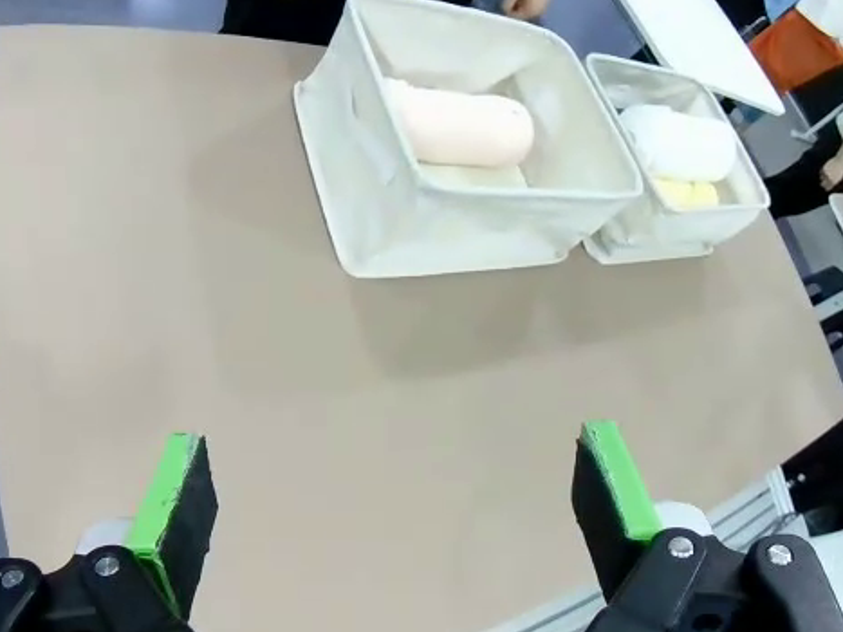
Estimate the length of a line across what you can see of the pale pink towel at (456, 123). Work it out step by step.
Actual size ≈ 7.5 cm
Opposite edges: (450, 166), (462, 92)
Apparent size = √((462 - 450)² + (166 - 92)²) = 75 px
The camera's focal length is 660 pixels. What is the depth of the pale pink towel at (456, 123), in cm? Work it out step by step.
Distance = focal length · actual size / apparent size = 660 · 7.5 / 75 = 66.0 cm
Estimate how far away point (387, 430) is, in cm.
50.5
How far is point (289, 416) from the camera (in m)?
0.47
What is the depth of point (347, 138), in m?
0.55
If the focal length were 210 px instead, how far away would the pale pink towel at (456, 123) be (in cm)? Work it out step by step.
Distance = focal length · actual size / apparent size = 210 · 7.5 / 75 = 21.0 cm
